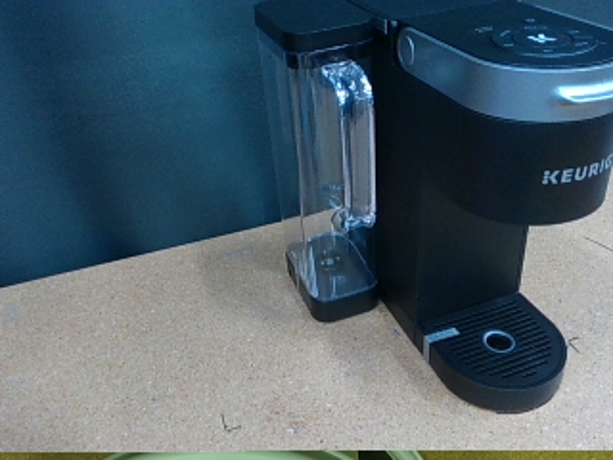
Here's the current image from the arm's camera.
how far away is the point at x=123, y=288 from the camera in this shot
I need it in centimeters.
~69.5 cm
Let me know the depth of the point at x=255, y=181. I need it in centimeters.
~76.4 cm
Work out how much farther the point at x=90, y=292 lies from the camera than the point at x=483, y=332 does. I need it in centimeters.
~13.6 cm
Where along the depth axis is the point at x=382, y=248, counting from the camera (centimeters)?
~59.5 cm
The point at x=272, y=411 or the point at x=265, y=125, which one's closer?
the point at x=272, y=411
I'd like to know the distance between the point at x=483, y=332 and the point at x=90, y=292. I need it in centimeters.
~44.5 cm
